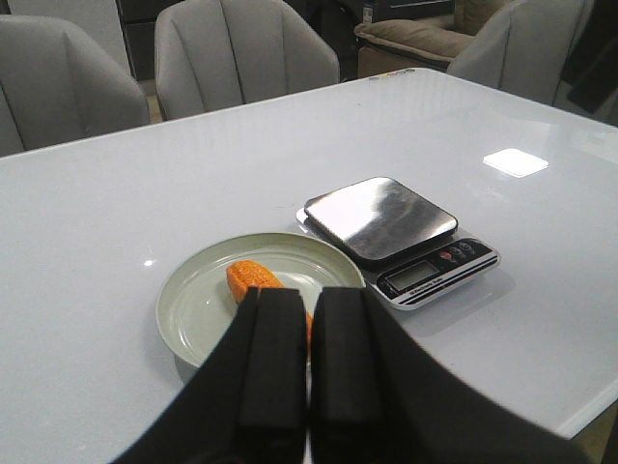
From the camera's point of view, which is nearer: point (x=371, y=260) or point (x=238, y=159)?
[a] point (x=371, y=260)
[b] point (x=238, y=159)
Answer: [a]
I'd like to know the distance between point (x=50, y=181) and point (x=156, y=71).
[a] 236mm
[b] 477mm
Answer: [b]
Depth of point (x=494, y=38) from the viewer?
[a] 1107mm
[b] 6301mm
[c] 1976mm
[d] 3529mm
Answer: [a]
